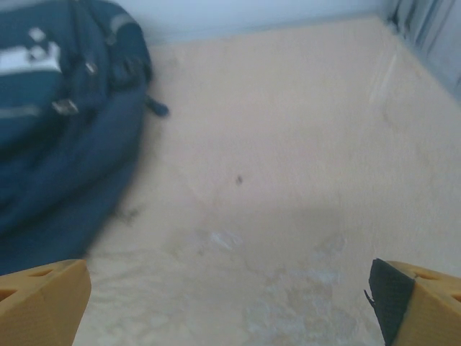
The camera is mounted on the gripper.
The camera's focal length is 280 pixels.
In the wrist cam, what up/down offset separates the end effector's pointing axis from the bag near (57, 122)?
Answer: 0.3 in up in the tool frame.
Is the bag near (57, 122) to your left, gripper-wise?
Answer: Yes.
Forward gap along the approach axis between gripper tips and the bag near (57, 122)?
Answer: About 5.5 in, forward only.
